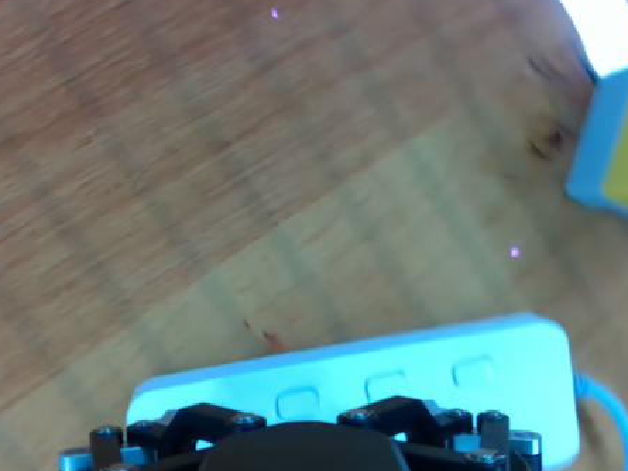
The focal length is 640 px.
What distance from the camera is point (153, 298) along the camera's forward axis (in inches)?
12.07

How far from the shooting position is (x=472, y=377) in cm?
30.1

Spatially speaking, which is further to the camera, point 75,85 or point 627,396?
point 627,396

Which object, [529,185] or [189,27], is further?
[529,185]

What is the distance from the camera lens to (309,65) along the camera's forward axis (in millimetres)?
314

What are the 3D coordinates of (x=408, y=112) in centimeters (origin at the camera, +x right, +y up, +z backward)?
(4.7, 6.2, -32.2)

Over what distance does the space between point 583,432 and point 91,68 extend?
31.1cm

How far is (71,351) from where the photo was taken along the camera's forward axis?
30.2cm

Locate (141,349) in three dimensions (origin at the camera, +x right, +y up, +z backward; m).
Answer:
(-0.083, -0.055, -0.307)

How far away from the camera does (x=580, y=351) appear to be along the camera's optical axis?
1.117 ft

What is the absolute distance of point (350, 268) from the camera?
1.051 ft

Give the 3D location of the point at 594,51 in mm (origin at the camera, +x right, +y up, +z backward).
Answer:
(146, 95, -335)

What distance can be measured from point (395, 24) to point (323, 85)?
4.7cm

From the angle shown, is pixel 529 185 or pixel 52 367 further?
pixel 529 185

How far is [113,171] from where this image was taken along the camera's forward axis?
30.2 centimetres

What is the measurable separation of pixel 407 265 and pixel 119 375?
0.498 ft

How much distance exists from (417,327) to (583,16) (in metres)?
0.182

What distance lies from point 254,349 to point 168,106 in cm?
12.5

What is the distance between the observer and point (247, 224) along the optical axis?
0.312m

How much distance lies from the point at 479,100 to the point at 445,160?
0.035 meters

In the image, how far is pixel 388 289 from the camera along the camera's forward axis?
324 mm
